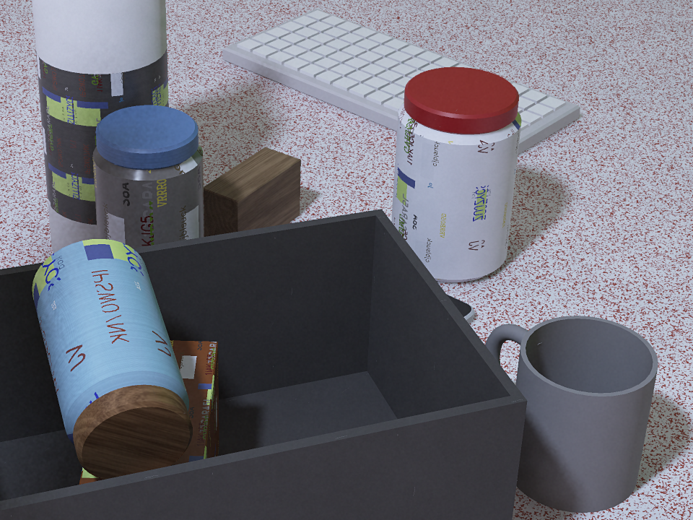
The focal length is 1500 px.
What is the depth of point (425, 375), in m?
0.870
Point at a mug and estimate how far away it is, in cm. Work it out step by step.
Location: (579, 427)
Opposite edges: (566, 316), (592, 511)
Size in pixels = √((592 - 566)² + (511 - 316)²) = 197 px
Actual size ≈ 11.4 cm
Depth = focal length · actual size / size in pixels = 1500 · 11.4 / 197 = 86.8 cm
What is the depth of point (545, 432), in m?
0.846
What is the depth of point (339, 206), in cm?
115.2
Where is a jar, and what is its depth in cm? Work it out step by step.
Location: (148, 177)
Opposite edges: (94, 179), (202, 172)
Size in pixels = √((202 - 94)² + (179 - 172)²) = 108 px
Actual size ≈ 7.0 cm
Depth = focal length · actual size / size in pixels = 1500 · 7.0 / 108 = 97.2 cm
